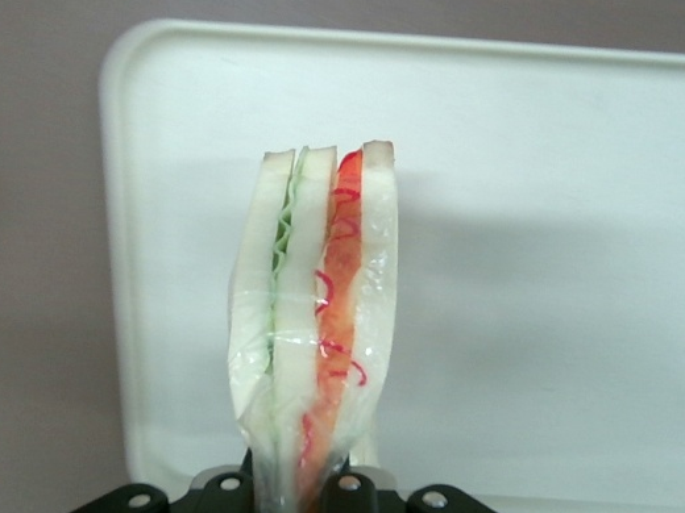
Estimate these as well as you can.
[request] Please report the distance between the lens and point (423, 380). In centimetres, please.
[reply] ~28.0 centimetres
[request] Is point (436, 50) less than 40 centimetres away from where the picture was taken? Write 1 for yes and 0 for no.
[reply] 1
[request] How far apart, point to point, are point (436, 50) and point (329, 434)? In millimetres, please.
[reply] ~190 millimetres
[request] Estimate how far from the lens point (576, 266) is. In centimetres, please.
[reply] ~26.2 centimetres
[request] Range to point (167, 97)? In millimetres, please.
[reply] ~247 millimetres
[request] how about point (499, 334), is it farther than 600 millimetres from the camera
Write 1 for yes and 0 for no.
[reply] 0
